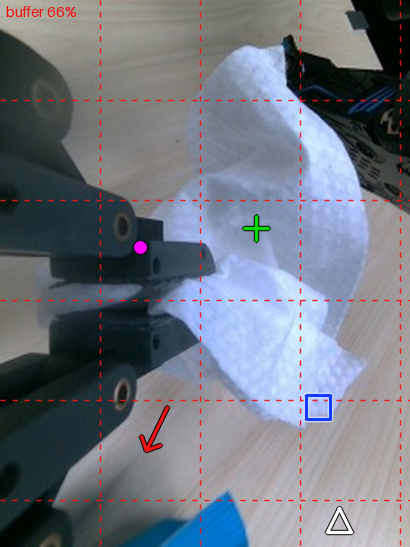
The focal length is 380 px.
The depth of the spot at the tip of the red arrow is 5.8in.
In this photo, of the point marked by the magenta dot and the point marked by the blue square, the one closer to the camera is the point marked by the magenta dot.
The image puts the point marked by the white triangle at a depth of 8.1in.
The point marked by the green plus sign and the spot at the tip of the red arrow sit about 3.8in from each other.
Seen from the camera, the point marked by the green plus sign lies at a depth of 4.3in.
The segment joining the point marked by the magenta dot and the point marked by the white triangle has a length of 8.2in.
